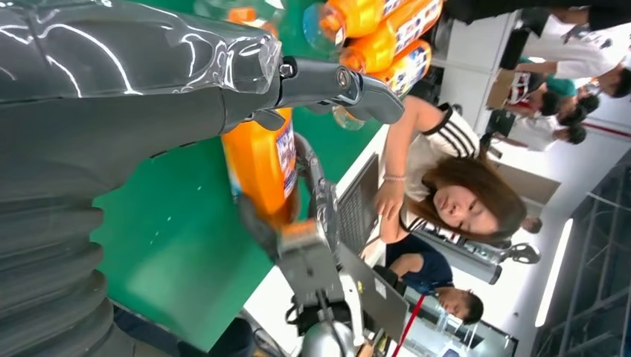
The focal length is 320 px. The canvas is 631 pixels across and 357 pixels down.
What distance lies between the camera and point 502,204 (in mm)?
902

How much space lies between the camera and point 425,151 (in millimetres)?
983

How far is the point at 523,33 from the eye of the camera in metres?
1.926

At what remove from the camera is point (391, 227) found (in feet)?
3.660
